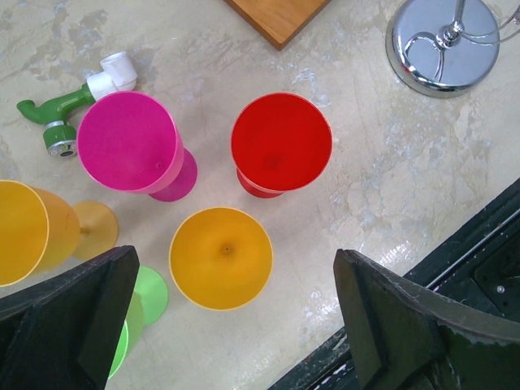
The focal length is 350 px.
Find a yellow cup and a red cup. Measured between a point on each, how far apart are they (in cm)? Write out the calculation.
Yellow cup: pixel (16, 231), depth ≈ 33.2 cm
Red cup: pixel (282, 132), depth ≈ 33.5 cm
Gap across the image ≈ 27.3 cm
Depth gap = 33.5 − 33.2 = 0.3 cm
Distance = √(gap across the image² + depth gap²) = √(27.3² + 0.3²) = 27.3 cm
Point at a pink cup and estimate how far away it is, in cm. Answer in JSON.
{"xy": [136, 160], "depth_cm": 36.9}
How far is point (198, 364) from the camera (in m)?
0.431
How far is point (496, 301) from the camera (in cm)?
43.8
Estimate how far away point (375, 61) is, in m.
0.468
